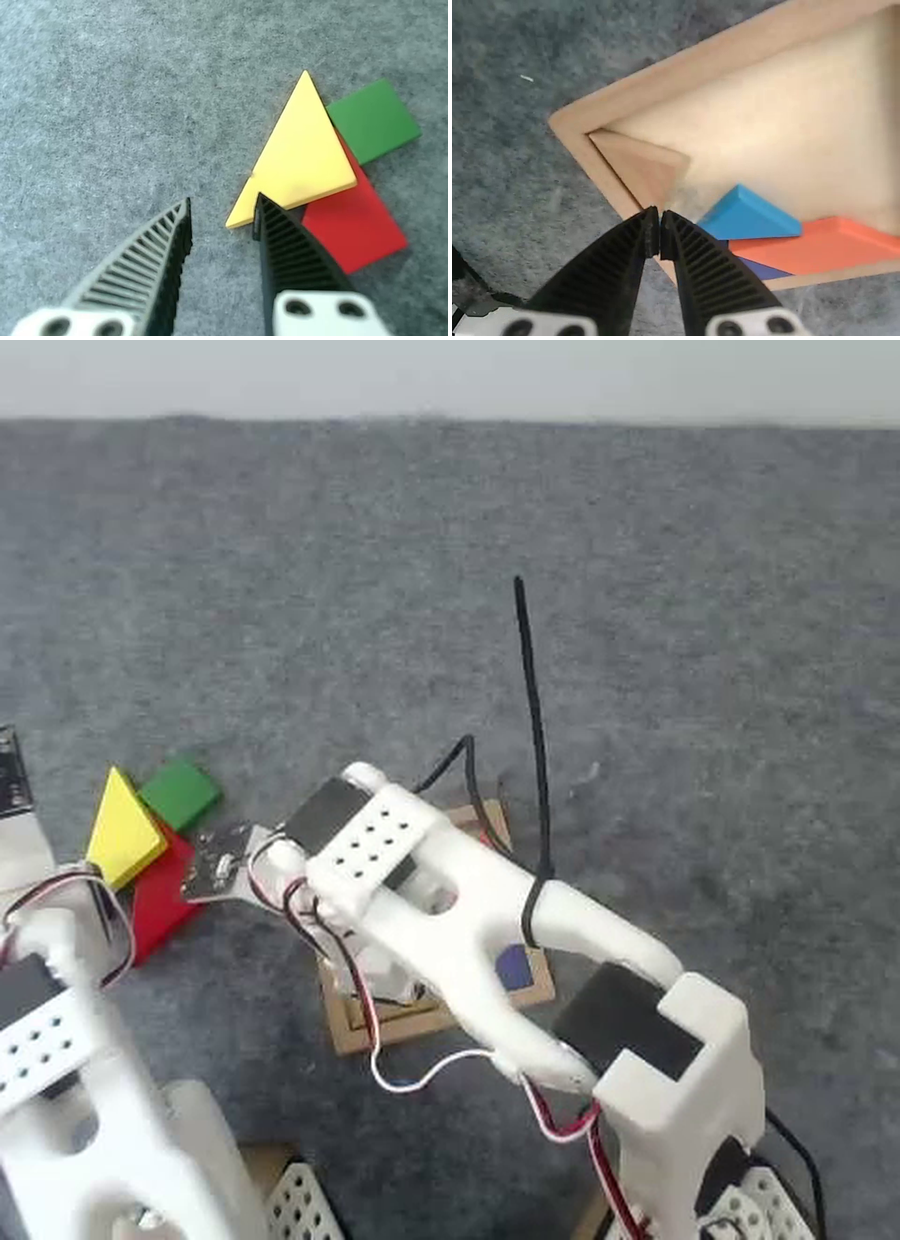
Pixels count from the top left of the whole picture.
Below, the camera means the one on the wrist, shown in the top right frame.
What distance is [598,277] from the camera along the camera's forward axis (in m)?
0.09

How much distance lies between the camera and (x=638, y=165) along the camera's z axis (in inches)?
4.86

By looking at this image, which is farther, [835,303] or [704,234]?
[835,303]

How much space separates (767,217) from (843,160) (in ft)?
0.12

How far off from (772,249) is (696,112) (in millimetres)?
70

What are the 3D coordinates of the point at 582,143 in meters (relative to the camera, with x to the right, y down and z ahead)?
(-0.038, -0.010, 0.120)

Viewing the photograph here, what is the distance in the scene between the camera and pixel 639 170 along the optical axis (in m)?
0.12

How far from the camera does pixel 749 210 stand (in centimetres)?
12.8

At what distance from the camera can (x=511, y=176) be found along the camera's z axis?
0.14 m

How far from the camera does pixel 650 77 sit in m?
0.10

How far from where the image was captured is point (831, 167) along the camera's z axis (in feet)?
0.40

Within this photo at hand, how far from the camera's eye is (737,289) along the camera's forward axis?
8.9 cm

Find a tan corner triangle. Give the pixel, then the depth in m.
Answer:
(640, 169), 0.124 m

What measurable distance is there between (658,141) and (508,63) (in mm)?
58

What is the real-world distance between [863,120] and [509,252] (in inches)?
7.17

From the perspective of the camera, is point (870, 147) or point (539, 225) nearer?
point (870, 147)

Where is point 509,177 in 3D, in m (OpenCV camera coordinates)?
(-0.077, 0.004, 0.141)
